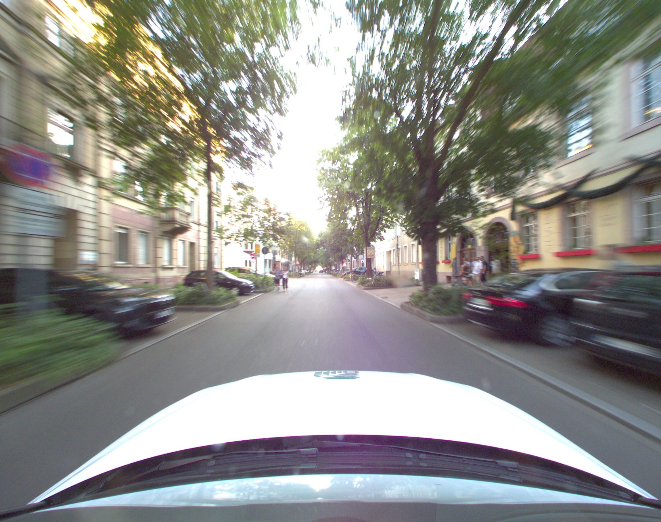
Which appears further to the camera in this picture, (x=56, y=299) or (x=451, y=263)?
(x=451, y=263)

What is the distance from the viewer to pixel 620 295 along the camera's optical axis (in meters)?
3.49

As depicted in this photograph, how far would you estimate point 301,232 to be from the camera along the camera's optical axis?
51057 mm

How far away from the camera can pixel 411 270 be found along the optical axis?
29526 mm

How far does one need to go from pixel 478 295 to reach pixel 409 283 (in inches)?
566

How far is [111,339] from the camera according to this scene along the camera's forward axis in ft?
16.3

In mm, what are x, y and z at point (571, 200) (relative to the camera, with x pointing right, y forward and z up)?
(9322, 10699, 2314)

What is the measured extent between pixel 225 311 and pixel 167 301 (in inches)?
155

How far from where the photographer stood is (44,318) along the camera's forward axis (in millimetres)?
4395

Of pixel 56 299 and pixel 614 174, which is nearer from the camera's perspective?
pixel 56 299

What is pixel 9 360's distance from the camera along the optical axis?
334 cm

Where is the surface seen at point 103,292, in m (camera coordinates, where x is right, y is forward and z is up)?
(-4.89, 6.07, -0.68)

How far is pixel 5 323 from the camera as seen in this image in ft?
14.5

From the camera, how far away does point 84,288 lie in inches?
233

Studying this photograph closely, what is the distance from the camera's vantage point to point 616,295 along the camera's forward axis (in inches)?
139

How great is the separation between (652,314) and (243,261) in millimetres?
45444

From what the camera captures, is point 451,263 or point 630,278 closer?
point 630,278

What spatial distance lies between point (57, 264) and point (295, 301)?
988 cm

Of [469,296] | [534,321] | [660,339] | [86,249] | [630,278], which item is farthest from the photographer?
[86,249]

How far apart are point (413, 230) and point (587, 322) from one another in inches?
238

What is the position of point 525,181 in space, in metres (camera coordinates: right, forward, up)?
(4.05, 5.76, 1.62)

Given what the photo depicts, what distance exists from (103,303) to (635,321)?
864cm

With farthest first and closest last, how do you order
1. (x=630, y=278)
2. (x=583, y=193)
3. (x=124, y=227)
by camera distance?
(x=124, y=227), (x=583, y=193), (x=630, y=278)
